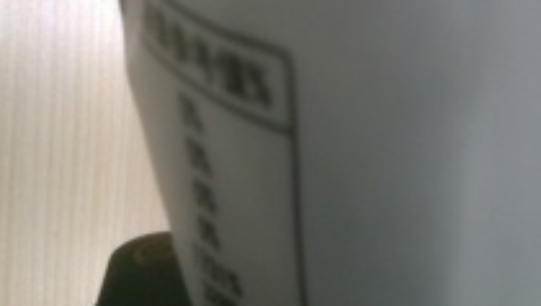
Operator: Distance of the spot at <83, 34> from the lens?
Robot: about 243 millimeters
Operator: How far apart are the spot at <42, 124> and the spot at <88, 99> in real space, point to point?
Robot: about 33 millimeters
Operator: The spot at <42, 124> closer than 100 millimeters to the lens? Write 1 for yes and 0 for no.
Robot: 0
